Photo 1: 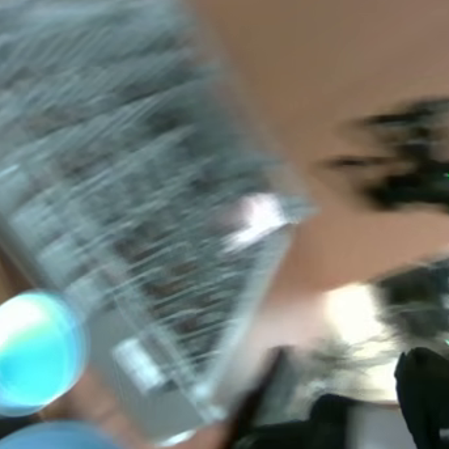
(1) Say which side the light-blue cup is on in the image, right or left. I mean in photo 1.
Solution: Left.
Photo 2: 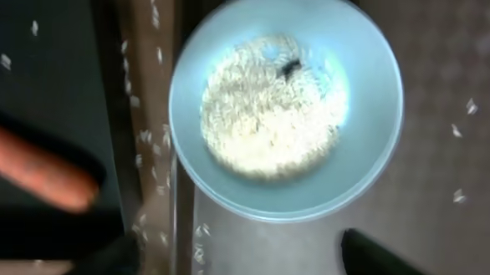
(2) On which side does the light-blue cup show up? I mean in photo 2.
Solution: Right.
